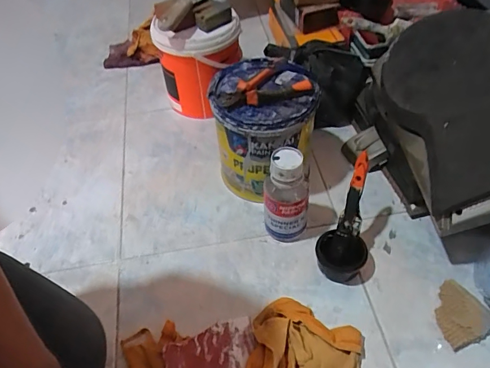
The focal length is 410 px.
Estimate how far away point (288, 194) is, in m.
0.651
